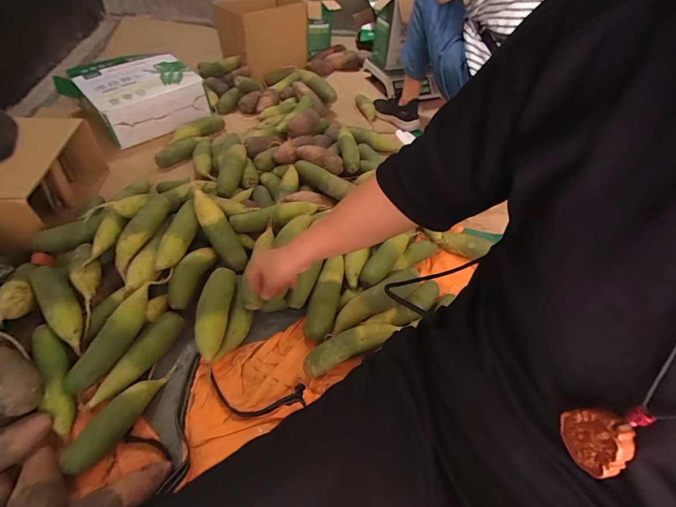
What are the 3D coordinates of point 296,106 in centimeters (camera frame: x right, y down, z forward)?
(-15.9, -56.1, 133.6)

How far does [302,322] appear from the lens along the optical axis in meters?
0.78

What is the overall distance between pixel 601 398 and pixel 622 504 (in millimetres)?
76

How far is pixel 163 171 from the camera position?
3.699ft

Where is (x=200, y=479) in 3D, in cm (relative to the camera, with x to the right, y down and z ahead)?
(-10.1, 16.6, 25.7)

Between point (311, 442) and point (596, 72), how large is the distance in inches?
12.36

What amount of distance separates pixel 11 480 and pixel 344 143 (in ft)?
3.41

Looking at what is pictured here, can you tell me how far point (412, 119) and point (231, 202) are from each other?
829mm

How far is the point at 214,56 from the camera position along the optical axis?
2356mm

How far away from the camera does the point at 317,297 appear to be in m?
0.76

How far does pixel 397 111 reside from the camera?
138.8 cm

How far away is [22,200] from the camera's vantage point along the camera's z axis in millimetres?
767

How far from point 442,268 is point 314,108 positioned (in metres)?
0.77

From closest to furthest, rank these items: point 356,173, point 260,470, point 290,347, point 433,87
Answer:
1. point 260,470
2. point 290,347
3. point 356,173
4. point 433,87

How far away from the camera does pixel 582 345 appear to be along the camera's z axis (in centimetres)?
19.6

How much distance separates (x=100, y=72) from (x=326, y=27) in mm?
1086

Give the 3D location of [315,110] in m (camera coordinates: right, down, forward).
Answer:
(-0.081, -0.526, 1.282)

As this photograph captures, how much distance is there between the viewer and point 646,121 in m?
0.15

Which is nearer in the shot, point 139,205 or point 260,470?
point 260,470

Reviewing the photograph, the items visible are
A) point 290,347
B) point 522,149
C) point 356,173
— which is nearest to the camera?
point 522,149

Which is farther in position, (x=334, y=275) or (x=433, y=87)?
(x=433, y=87)

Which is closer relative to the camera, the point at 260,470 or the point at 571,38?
the point at 571,38

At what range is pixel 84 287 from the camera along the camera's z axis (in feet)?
2.32
